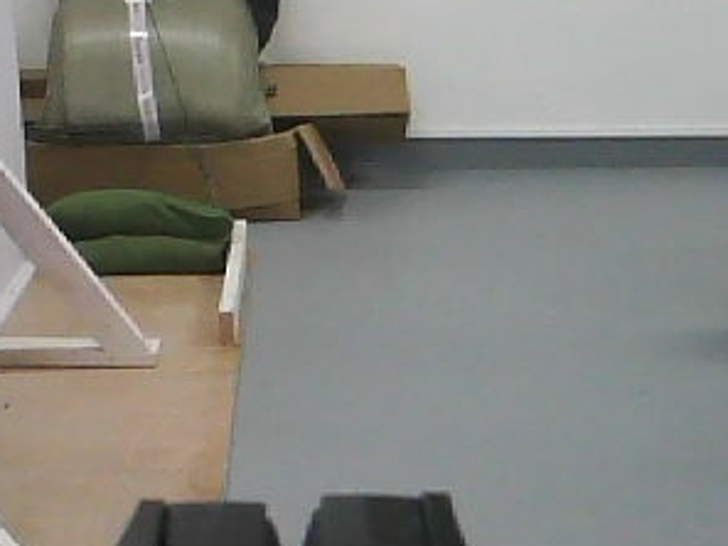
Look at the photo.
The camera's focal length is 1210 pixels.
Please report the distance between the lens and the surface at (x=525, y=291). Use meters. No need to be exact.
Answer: 2.91 meters from the camera.
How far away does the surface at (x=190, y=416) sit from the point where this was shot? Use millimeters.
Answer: Depth: 2216 millimeters.
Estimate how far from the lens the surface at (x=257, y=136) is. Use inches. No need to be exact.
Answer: Looks like 132 inches.
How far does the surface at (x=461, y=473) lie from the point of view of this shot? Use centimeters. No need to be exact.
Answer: Depth: 207 centimeters.
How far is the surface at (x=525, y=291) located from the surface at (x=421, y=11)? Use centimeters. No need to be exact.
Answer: That's roughly 128 centimeters.
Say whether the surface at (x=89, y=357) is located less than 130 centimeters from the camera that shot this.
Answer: no
